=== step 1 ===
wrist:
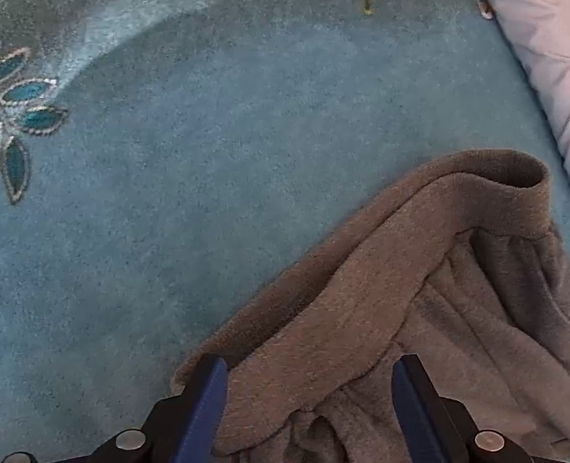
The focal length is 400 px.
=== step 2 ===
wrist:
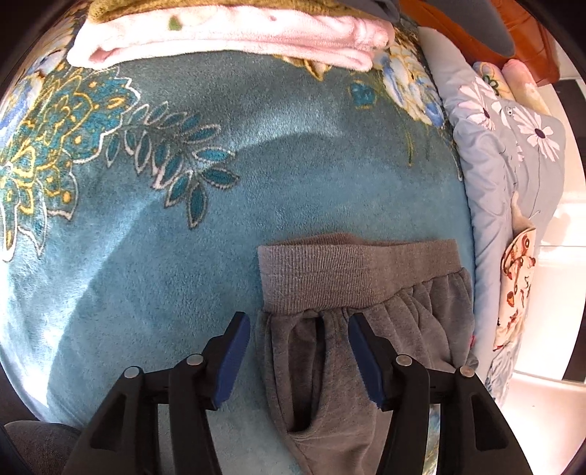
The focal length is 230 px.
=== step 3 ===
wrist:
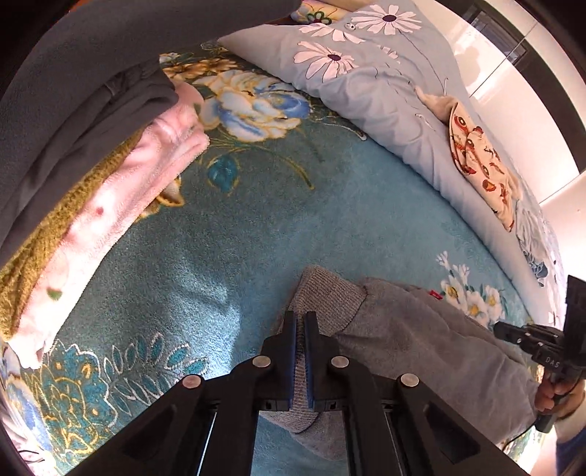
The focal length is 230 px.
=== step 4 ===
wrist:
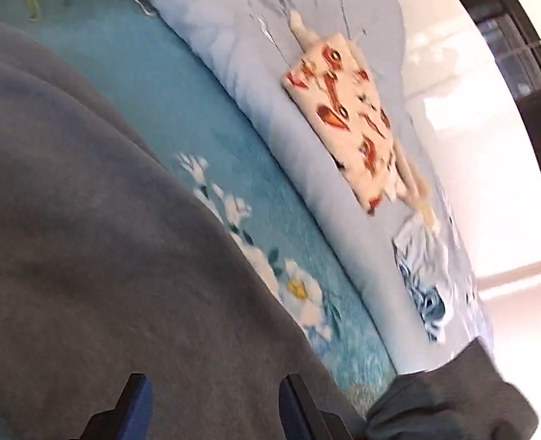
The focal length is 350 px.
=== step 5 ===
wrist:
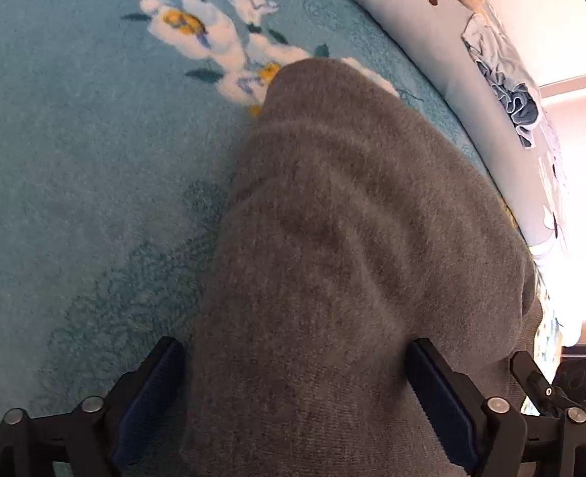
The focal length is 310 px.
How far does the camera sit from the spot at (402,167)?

Close to 4.8 inches.

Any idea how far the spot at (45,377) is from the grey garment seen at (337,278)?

I get 4.9 inches.

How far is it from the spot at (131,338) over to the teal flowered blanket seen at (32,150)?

Around 3.8 inches.

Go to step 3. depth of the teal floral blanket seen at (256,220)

The depth is 8.3 inches.

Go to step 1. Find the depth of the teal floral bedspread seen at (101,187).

Approximately 6.3 inches.

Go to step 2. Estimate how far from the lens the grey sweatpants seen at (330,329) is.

Roughly 6.0 inches from the viewpoint.

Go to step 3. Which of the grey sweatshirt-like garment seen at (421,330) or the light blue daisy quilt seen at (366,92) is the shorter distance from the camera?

The grey sweatshirt-like garment is closer to the camera.

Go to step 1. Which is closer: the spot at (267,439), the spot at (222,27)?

The spot at (267,439) is the nearer one.

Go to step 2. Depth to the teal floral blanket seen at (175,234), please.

Roughly 4.9 inches from the viewpoint.

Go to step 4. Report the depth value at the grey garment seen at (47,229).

Depth: 6.7 inches.

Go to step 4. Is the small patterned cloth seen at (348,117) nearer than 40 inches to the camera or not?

yes

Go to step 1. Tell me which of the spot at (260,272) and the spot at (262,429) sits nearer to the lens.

the spot at (262,429)

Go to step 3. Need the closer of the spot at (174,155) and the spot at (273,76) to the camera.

The spot at (174,155) is closer.

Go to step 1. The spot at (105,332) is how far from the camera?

Around 6.0 inches.

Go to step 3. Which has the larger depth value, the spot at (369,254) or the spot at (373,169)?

I'd go with the spot at (373,169).

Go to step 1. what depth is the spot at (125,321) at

Roughly 6.2 inches from the viewpoint.

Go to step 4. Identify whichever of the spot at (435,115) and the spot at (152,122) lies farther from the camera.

The spot at (435,115), it's more distant.

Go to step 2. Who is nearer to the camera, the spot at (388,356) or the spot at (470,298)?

Pretty sure it's the spot at (388,356).

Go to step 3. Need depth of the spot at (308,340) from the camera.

The depth is 3.8 inches.

